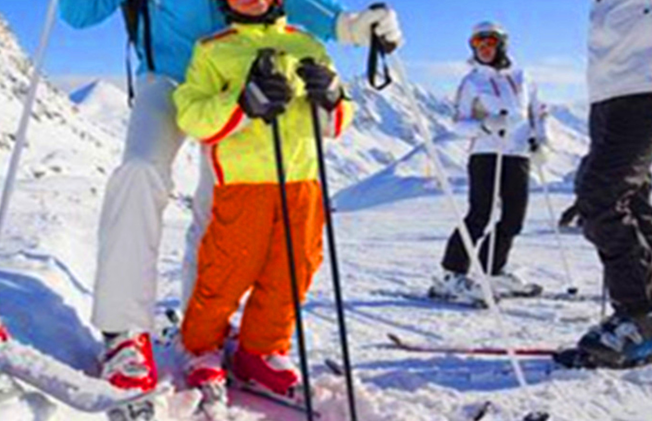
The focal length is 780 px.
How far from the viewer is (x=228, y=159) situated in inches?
135

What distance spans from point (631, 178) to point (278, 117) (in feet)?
7.28

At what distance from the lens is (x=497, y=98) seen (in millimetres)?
7510

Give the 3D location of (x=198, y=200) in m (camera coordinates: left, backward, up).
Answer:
(0.64, -3.90, 0.05)

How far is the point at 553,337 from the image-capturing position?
5343 millimetres

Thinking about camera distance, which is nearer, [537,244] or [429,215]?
[537,244]

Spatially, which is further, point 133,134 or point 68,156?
point 68,156

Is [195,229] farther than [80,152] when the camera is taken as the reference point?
No

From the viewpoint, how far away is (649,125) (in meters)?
4.37

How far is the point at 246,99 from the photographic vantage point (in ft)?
10.4

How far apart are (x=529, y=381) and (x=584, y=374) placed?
307 mm

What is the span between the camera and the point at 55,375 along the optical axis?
252cm

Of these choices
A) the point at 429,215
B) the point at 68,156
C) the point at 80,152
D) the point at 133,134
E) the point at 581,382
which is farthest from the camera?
the point at 80,152

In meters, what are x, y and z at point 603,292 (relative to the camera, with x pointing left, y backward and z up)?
(-1.95, -5.69, -0.57)

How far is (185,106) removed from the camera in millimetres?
3306

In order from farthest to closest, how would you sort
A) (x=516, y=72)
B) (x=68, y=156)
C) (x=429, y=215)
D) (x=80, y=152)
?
(x=80, y=152) → (x=68, y=156) → (x=429, y=215) → (x=516, y=72)

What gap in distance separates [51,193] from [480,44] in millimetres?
8544

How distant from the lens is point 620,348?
14.1ft

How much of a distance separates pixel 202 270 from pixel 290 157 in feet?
2.11

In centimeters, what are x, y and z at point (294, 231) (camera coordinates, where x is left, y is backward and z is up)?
(15, -350, -9)

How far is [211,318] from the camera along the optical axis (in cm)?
352

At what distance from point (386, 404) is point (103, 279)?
49.7 inches

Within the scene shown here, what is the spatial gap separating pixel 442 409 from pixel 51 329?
1787 mm
